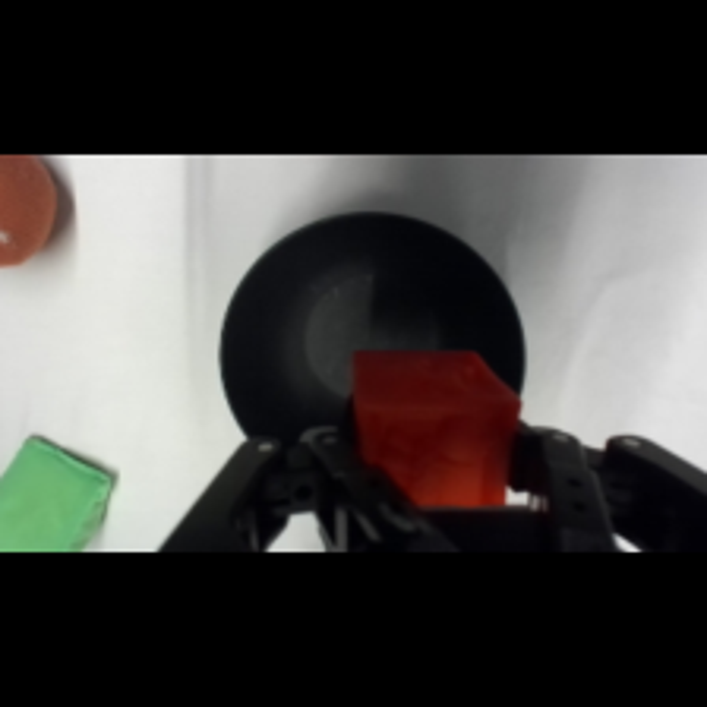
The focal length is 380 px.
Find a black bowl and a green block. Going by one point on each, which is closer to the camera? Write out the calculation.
Black bowl: pixel (329, 291), depth ≈ 26.2 cm
Green block: pixel (48, 500), depth ≈ 30.4 cm
Compare the depths: 26.2 < 30.4
Closer to the camera: black bowl
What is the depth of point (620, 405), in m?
0.273
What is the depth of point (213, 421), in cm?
30.2
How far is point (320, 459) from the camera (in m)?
0.105
